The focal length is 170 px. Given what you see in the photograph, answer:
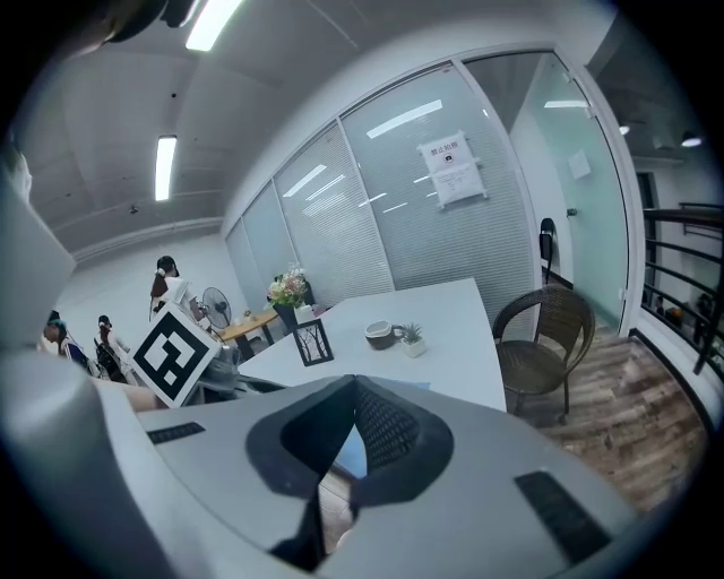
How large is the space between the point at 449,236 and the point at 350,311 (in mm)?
860

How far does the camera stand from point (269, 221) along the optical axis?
6.546ft

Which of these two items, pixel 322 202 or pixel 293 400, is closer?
pixel 293 400

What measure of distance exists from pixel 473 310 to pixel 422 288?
47.2 cm

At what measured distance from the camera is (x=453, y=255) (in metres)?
1.119

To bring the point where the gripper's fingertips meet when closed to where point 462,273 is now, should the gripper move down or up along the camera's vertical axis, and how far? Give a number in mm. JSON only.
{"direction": "up", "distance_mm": 186}

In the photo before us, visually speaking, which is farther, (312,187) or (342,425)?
(312,187)

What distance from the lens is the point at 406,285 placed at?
1369 millimetres

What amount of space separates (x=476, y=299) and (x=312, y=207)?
161.3 centimetres

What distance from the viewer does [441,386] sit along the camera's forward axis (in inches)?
12.50

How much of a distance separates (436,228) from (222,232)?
396.3cm

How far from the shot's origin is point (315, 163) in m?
1.401

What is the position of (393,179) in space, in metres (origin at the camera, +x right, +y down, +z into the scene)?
(0.245, -0.847, 1.140)

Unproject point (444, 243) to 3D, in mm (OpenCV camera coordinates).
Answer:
(596, -342, 1125)

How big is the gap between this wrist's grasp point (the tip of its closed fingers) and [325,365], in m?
0.490

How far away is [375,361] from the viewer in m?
0.490

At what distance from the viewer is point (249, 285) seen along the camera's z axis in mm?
2889

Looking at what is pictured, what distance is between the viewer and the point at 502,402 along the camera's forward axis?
21.8 centimetres

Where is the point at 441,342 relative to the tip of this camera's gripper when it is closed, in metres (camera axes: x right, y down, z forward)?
(0.247, 0.097, 0.360)

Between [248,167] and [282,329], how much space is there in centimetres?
259.4

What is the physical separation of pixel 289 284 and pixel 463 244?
3.674 feet

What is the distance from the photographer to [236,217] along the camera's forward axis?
2.426 m

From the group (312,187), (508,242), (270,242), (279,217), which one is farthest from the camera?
(270,242)

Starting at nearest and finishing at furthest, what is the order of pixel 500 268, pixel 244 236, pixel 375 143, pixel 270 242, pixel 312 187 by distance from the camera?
1. pixel 500 268
2. pixel 375 143
3. pixel 312 187
4. pixel 270 242
5. pixel 244 236

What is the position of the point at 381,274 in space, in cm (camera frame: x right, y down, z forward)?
(18.1, -14.7, 144.0)

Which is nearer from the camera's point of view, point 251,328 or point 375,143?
point 375,143

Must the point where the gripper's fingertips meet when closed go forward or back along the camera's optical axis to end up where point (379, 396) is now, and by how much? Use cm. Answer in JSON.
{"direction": "back", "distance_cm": 2.5}
